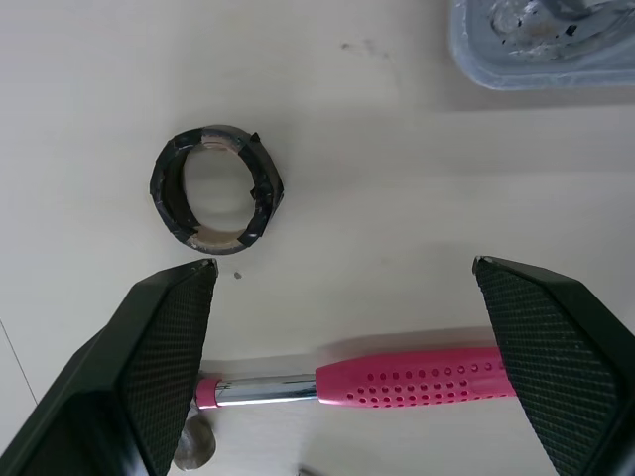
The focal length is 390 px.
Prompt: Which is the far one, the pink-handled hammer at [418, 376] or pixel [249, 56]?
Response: The pink-handled hammer at [418, 376]

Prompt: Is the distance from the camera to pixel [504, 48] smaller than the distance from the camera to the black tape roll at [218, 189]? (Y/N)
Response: Y

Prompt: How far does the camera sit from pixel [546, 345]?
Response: About 7.3 centimeters

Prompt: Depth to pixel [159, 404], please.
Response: About 6.8 centimeters

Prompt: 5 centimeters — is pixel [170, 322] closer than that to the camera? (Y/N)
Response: N

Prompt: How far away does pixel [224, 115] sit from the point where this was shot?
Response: About 13.6 centimeters

